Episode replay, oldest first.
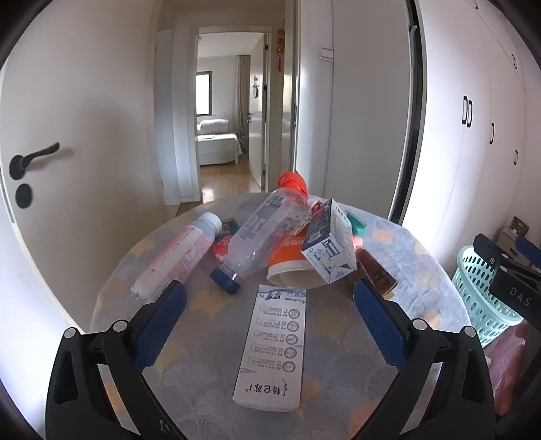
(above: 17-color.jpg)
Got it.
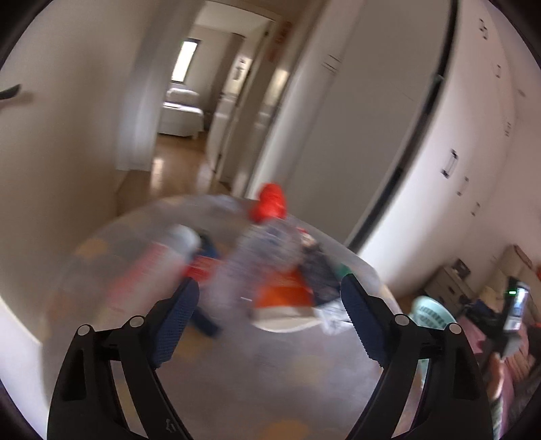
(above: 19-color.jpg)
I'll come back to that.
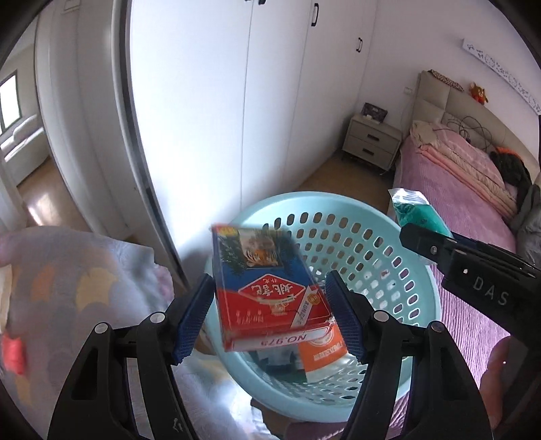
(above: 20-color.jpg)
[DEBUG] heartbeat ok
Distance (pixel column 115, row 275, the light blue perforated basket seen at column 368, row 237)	32 cm.
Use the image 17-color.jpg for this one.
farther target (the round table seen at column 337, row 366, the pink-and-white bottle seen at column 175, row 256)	The pink-and-white bottle.
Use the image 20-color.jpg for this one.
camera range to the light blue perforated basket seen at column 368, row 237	29 cm.
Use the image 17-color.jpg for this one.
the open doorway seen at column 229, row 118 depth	448 cm.
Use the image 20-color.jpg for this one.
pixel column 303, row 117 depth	93 cm.
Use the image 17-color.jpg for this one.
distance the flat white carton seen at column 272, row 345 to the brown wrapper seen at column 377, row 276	16 cm.
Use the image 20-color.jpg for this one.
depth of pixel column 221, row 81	42 cm.
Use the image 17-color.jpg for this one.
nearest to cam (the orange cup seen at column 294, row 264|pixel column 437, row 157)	The orange cup seen at column 294, row 264.
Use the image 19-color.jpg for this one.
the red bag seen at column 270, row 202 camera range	39 cm.
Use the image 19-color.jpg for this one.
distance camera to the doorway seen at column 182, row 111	288 cm.
